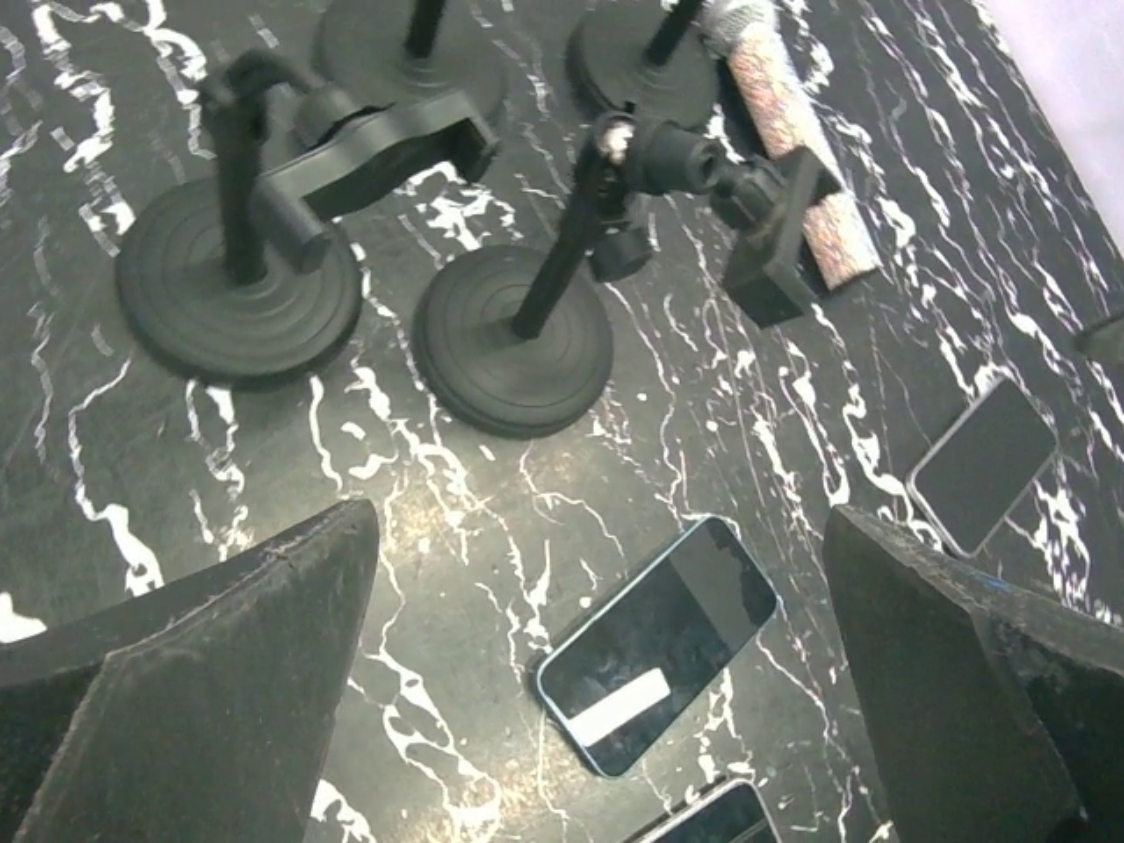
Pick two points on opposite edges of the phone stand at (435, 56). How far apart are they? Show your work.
Physical size ≈ 10.8 cm
Edges: (317, 38), (504, 67)
Apparent size = √((504 - 317)² + (67 - 38)²) = 189 px
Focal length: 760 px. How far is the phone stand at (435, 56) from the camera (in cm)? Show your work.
Depth = focal length × physical size / apparent size = 760 × 10.8 / 189 = 43.4 cm
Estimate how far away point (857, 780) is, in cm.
44.3
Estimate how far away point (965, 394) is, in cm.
56.8
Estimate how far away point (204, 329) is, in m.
0.36
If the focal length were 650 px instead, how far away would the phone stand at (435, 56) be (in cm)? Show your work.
Depth = focal length × physical size / apparent size = 650 × 10.8 / 189 = 37.1 cm
